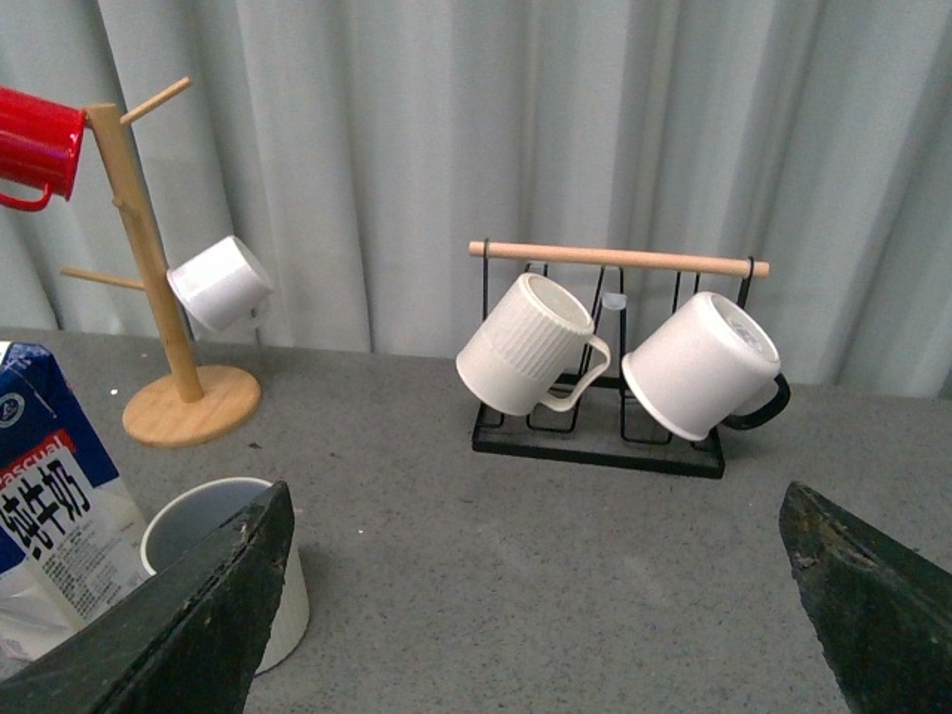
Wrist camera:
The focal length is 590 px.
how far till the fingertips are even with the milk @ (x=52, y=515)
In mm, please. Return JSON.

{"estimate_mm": 143}

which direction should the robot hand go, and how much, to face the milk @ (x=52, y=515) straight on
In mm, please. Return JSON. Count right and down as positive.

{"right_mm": -224, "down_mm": 147}

